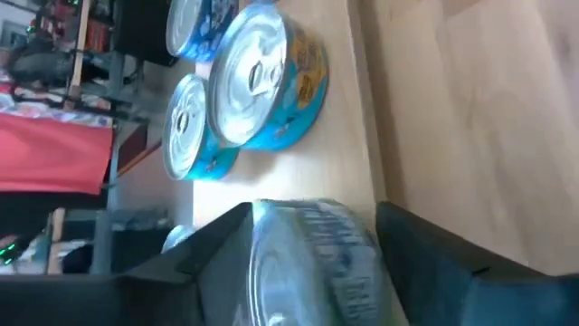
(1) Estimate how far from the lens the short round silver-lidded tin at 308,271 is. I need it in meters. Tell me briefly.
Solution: 0.101 m or so.
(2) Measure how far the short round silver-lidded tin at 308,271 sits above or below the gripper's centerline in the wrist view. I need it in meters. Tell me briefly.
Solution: A correction of 0.013 m down.
